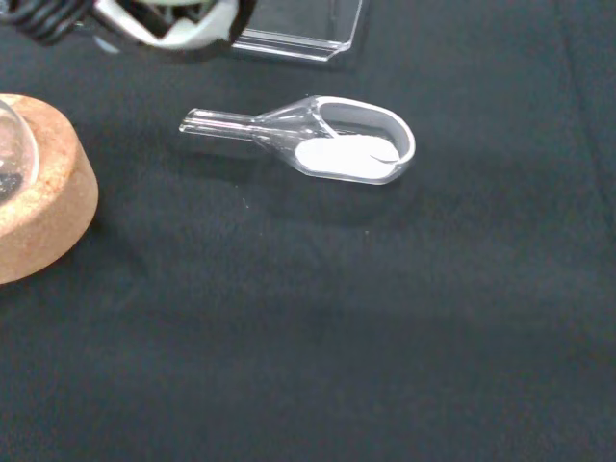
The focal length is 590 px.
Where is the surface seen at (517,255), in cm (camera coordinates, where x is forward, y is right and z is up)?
(24.6, 8.6, -1.0)

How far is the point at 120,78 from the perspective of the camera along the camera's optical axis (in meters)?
0.30

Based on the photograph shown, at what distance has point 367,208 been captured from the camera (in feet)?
0.84

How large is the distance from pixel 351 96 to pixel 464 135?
0.194ft

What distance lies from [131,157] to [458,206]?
0.15 metres

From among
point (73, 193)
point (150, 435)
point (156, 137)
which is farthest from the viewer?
point (156, 137)

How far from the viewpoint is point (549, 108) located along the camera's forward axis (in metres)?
0.30

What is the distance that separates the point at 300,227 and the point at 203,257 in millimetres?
43

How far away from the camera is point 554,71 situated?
314mm

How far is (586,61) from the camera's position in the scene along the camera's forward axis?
32.0cm

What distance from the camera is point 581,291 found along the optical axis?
0.24 metres

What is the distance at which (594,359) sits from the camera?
220mm

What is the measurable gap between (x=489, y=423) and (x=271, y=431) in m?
0.07

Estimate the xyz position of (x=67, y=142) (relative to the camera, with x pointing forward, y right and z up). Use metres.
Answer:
(0.238, -0.097, 0.036)

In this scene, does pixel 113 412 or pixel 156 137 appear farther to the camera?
pixel 156 137

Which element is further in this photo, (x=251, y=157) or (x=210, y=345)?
(x=251, y=157)

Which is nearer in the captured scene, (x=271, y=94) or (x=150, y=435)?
(x=150, y=435)

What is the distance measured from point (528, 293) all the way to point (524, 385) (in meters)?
0.04

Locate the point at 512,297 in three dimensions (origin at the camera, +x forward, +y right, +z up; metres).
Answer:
(0.234, 0.080, -0.026)

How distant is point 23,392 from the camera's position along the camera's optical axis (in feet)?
0.68

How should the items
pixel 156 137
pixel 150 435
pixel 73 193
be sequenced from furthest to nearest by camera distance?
pixel 156 137 → pixel 73 193 → pixel 150 435

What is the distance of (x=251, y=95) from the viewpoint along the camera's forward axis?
11.67 inches
